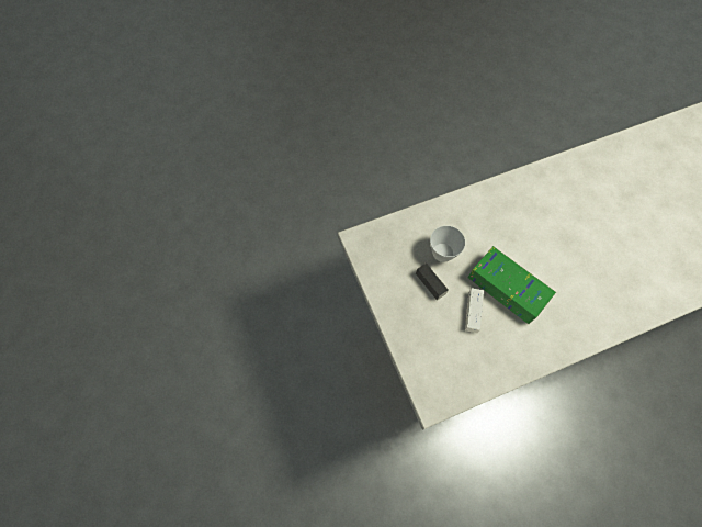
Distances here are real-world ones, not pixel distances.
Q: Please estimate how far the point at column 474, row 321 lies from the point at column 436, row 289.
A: ~0.113 metres
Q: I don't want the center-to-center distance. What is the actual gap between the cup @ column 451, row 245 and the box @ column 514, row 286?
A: ~0.045 metres
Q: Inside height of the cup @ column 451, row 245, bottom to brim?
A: ~0.065 metres
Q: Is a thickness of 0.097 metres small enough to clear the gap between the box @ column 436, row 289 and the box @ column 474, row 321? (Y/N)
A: N
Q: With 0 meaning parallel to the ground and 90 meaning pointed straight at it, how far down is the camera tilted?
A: ~66°
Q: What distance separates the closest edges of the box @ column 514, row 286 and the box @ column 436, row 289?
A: ~0.070 metres
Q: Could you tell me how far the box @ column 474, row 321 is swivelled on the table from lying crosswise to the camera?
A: ~79°
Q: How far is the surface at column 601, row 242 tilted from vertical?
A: ~90°
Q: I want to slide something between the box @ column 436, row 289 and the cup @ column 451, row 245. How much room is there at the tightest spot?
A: ~0.028 metres
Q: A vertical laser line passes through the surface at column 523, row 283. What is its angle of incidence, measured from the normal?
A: ~0°
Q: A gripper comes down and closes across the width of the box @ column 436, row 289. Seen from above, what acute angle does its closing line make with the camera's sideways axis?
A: ~35°
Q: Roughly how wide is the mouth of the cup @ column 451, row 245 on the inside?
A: ~0.081 metres
